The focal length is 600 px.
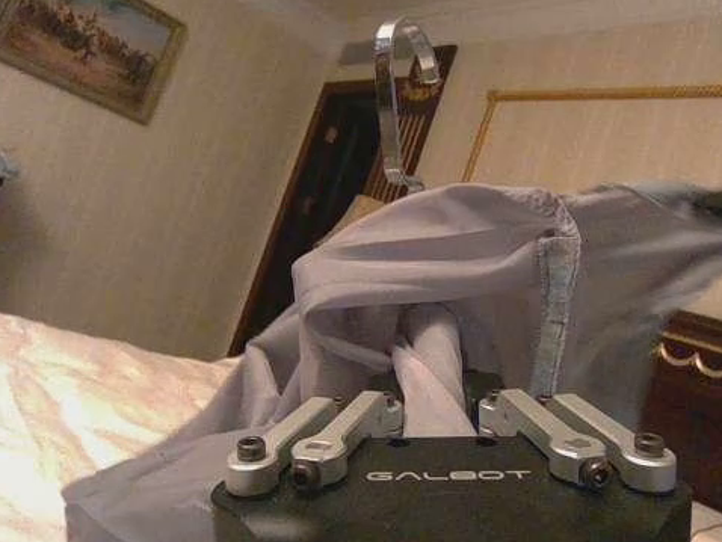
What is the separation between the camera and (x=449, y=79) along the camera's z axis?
10.004 ft

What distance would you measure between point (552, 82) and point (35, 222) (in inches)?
104.96

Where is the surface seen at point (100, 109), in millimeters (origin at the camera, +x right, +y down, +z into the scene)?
(-1396, -870, 3240)

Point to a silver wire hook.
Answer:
[387, 89]

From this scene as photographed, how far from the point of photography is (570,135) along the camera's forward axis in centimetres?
239.3

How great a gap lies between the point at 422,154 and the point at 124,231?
174.5cm

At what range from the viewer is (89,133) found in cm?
323.0

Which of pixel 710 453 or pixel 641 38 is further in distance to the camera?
pixel 641 38

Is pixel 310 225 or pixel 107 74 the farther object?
pixel 310 225

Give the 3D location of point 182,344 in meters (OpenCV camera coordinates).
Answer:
(-1.108, 0.458, 3.790)

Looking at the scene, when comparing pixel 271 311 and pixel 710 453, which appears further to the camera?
pixel 271 311

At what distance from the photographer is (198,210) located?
145.13 inches

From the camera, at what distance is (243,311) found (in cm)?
391.7

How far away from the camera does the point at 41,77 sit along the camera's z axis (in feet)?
9.979

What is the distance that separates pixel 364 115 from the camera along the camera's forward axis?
3.666m

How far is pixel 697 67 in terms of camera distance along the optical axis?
2.053m

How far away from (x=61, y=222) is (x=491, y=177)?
2267 mm

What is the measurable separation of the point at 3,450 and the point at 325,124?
132.04 inches
